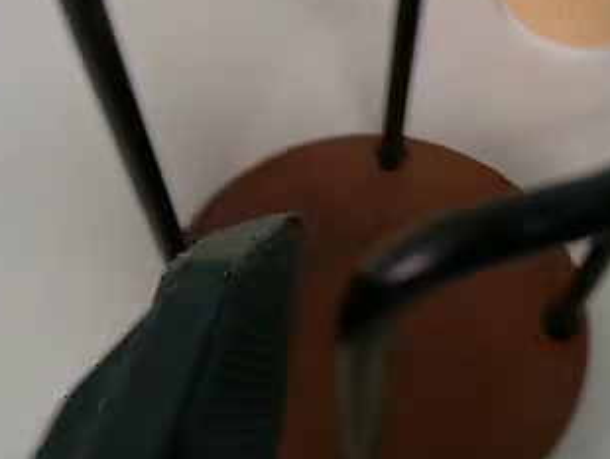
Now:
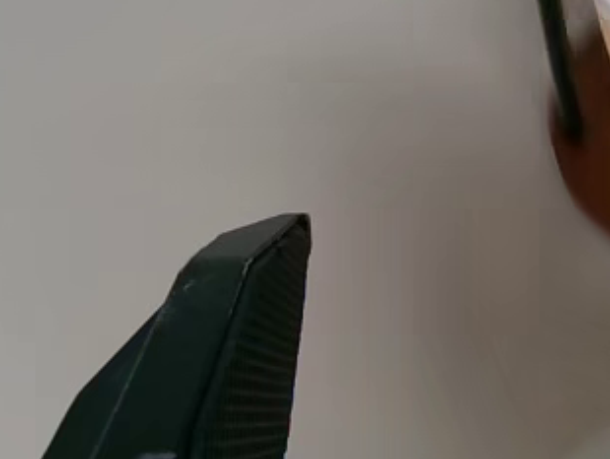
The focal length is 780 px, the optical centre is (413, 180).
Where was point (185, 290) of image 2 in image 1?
on the gripper
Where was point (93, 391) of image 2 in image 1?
on the gripper
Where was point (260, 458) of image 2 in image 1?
on the gripper
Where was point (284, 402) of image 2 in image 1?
on the gripper
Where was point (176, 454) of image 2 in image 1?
on the gripper
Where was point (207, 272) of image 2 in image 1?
on the gripper
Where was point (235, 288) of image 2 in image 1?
on the gripper
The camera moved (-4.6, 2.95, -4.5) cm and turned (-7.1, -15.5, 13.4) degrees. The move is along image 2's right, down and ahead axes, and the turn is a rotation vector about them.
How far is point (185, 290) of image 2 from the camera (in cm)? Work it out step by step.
In image 1: it moves with the camera, so can't triangulate
Estimated depth ≈ 7.5 cm
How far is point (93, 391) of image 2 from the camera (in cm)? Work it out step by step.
In image 1: it moves with the camera, so can't triangulate
Estimated depth ≈ 6.6 cm
